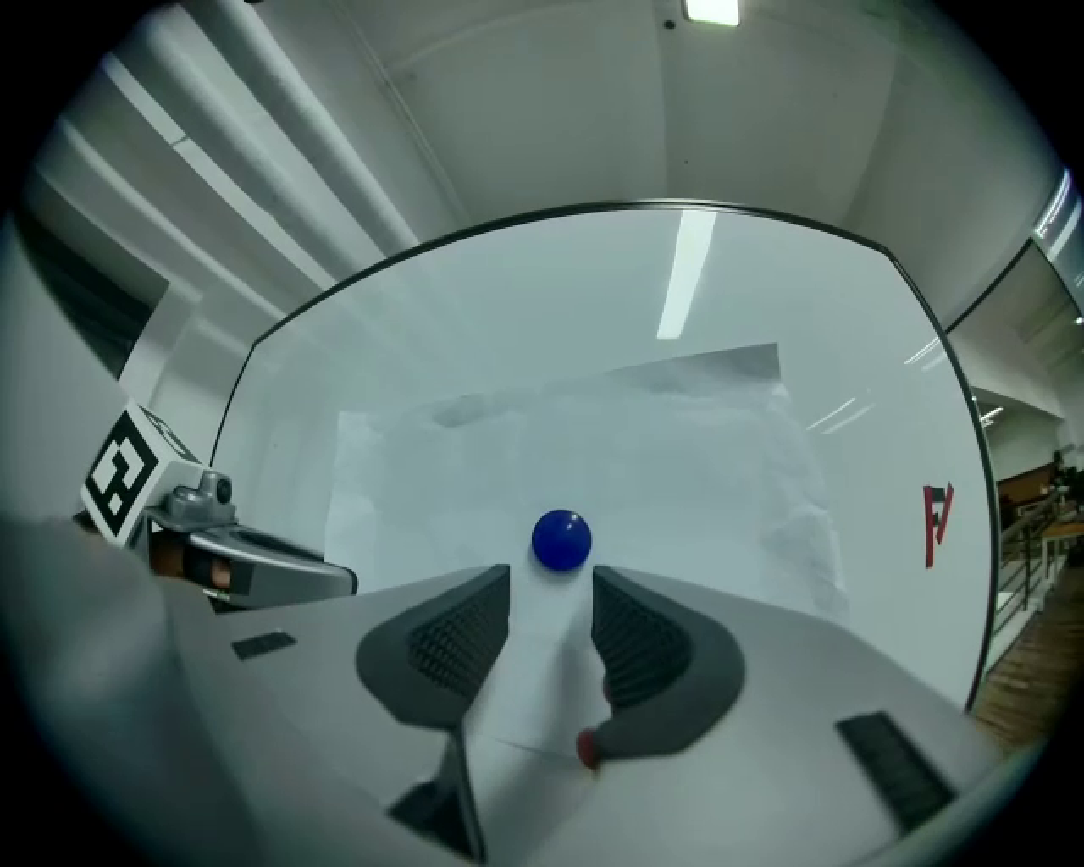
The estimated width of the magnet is 2.9 cm.
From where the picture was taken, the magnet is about 11.3 cm away.
